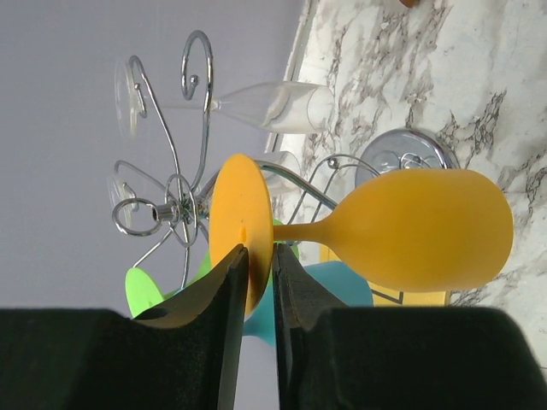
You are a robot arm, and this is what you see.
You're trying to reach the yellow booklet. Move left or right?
right
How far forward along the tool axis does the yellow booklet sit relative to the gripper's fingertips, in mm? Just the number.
132
